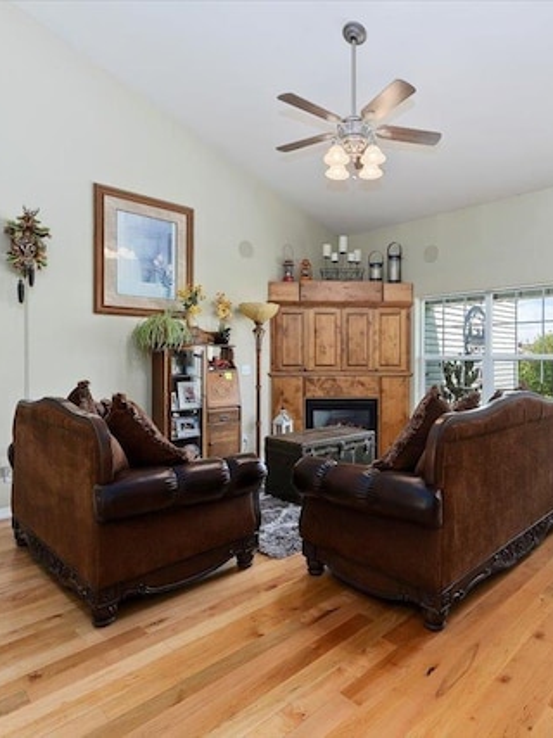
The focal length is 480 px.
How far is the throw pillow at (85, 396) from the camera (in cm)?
317.1
